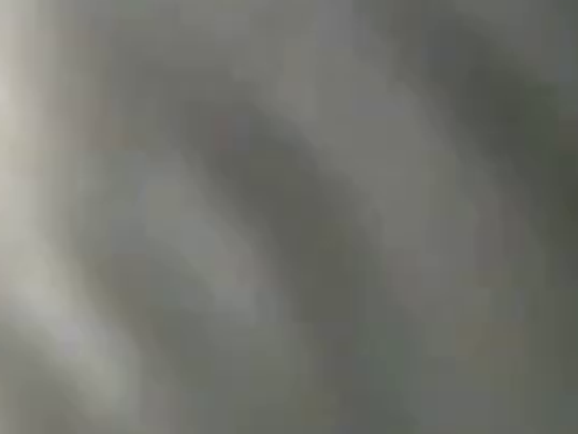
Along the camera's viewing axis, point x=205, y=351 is 1 in out.
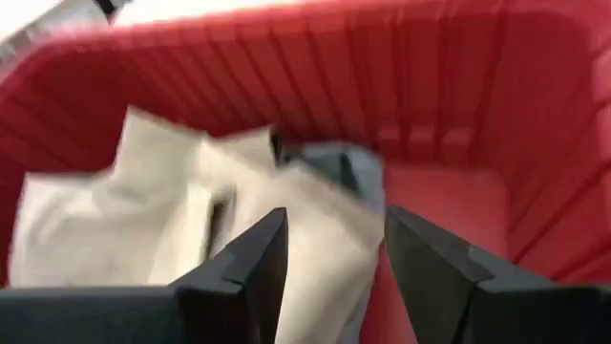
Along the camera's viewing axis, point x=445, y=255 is 3 in out.
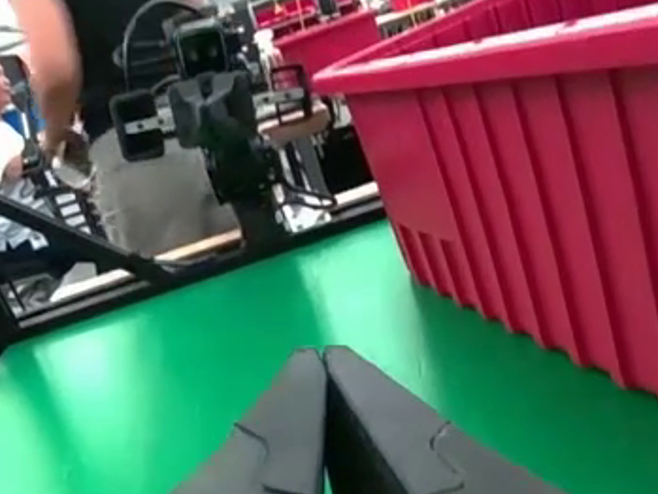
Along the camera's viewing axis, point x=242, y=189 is 29 in out.
